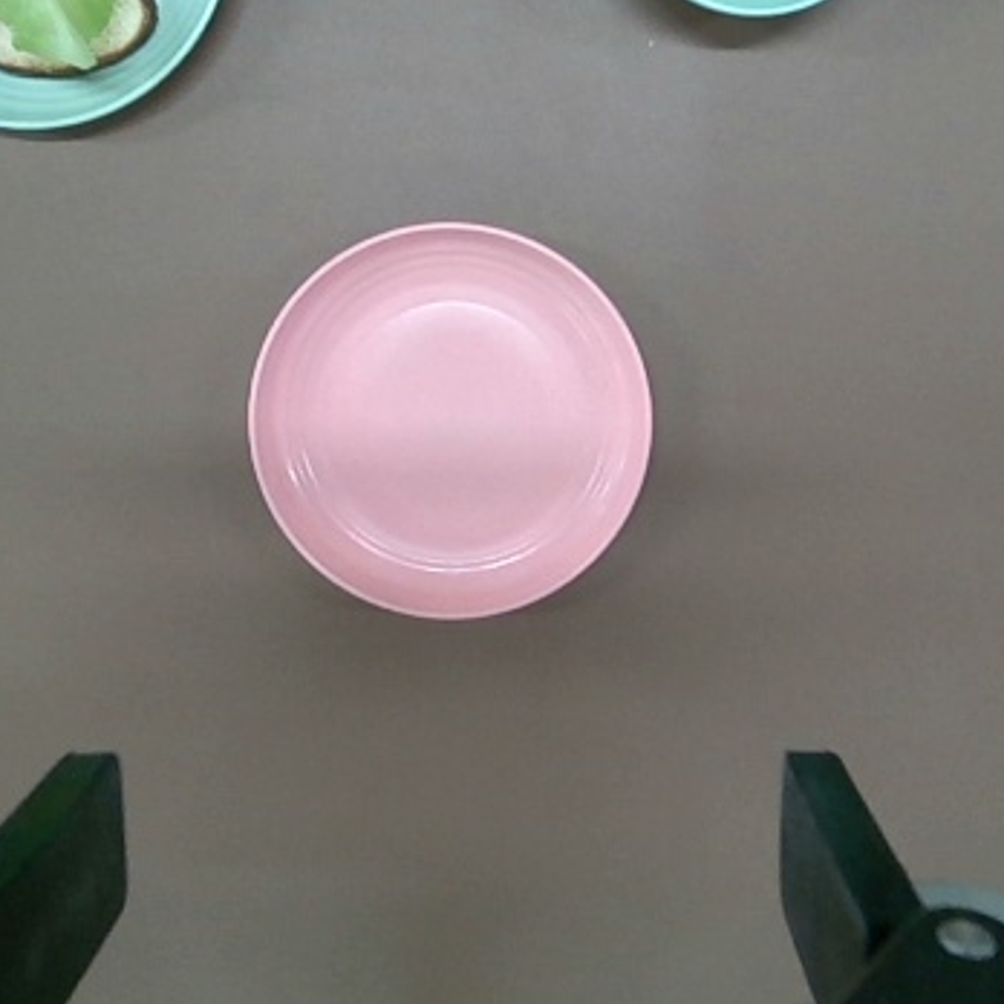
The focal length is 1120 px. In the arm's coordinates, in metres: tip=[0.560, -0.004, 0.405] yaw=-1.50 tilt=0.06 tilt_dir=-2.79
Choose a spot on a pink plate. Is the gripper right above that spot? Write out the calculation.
Pink plate: at (448, 408)
Where the gripper would land: (492, 363)
Offset right in the picture: about -0.023 m
Offset up in the picture: about -0.023 m
Picture right, in the arm's axes = (cos(yaw), sin(yaw)) = (cos(-1.50), sin(-1.50)) = (0.071, -0.997)
Picture up, in the arm's axes = (-sin(yaw), cos(yaw)) = (0.997, 0.071)
Move = offset right * picture right + offset up * picture up = -0.023 * (0.071, -0.997) + (-0.023) * (0.997, 0.071) = (-0.025, 0.021) m
Goal = tip + move = (0.560, -0.004) + (-0.025, 0.021) = (0.535, 0.017) m
Distance to move = sqrt((-0.025)^2 + 0.021^2) = 0.033 m
Lined up (within 0.02 m)? 0.033 >= 0.02, so no
